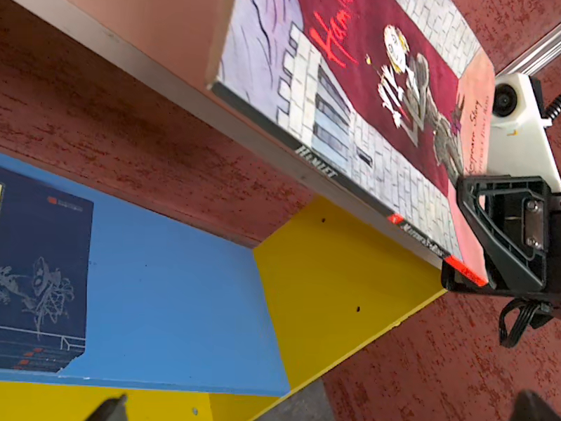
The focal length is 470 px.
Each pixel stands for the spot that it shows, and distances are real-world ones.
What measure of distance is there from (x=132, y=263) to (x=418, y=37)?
1.326ft

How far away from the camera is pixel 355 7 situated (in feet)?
0.615

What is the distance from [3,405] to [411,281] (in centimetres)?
43.3

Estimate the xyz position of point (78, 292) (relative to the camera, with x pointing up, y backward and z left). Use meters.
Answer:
(-0.059, -0.414, 0.163)

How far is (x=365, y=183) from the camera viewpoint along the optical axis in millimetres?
177

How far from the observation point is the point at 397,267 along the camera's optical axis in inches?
22.65

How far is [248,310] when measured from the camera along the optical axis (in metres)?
0.649

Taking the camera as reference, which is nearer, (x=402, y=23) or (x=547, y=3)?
(x=402, y=23)

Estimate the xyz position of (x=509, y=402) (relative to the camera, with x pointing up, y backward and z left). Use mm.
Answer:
(-302, -822, -394)

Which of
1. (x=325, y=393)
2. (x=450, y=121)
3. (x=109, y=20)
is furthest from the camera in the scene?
(x=325, y=393)

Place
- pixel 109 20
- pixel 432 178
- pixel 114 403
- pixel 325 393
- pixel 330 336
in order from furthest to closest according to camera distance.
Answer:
pixel 325 393 → pixel 330 336 → pixel 432 178 → pixel 109 20 → pixel 114 403

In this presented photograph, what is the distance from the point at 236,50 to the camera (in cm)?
13.5

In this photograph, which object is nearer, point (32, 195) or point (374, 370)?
point (32, 195)

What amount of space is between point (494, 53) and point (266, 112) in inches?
34.85

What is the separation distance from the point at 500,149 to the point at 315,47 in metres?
0.206

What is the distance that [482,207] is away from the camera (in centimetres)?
25.7

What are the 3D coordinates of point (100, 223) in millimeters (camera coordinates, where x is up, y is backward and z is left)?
(-9, -529, 190)

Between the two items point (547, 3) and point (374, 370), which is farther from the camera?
point (374, 370)

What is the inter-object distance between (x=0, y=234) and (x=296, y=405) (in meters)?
0.620

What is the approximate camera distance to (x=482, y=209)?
250mm

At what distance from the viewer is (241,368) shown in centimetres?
57.9

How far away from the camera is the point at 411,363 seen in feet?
3.104

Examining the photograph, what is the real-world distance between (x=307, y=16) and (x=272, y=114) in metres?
0.044
